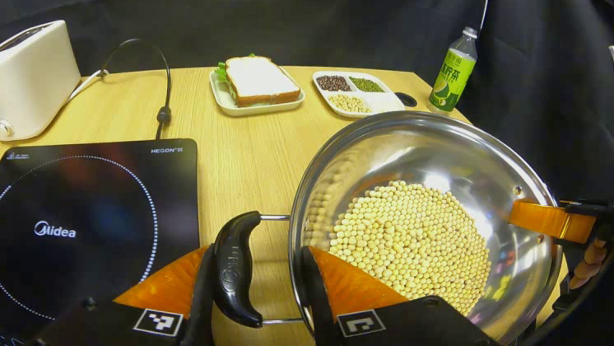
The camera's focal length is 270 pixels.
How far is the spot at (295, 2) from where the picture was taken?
It's roughly 0.484 meters from the lens.

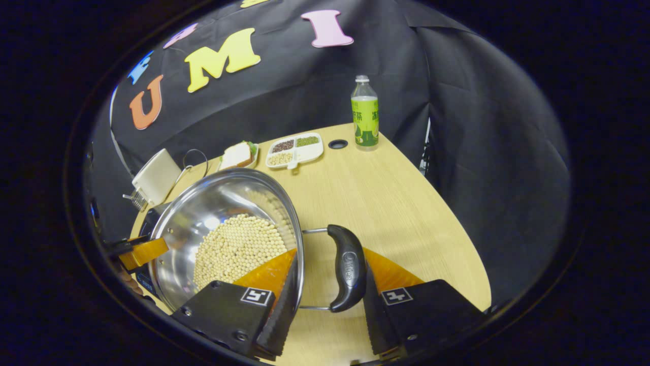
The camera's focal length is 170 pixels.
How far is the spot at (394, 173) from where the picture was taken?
It's roughly 0.317 meters from the lens.

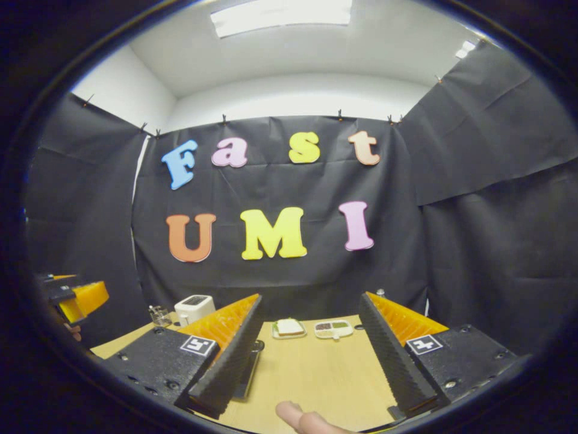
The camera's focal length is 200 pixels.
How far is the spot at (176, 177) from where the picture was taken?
It's roughly 1.091 meters from the lens.

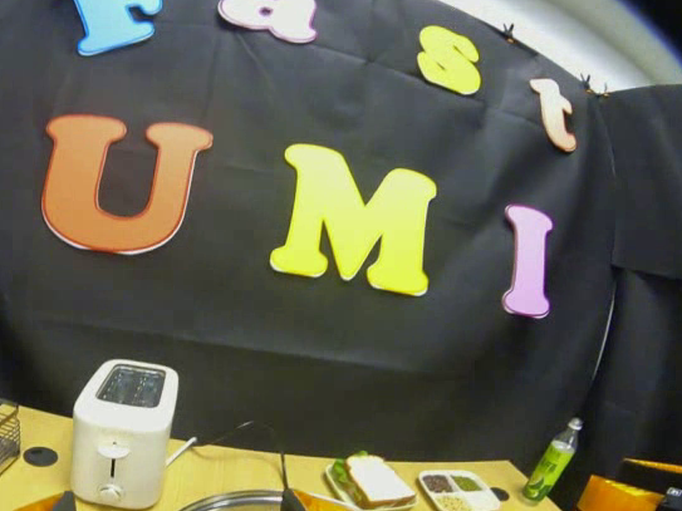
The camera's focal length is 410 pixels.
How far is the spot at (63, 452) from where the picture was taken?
It's roughly 0.403 meters from the lens.

